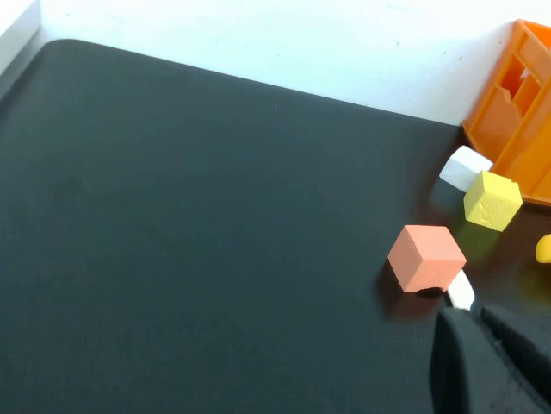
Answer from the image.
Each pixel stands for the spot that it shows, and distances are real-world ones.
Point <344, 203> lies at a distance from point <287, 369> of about 7.7 inches.
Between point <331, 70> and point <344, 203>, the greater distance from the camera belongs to point <331, 70>.
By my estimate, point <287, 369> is 12.9 inches from the camera.
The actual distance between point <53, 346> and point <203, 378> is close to 3.5 inches.
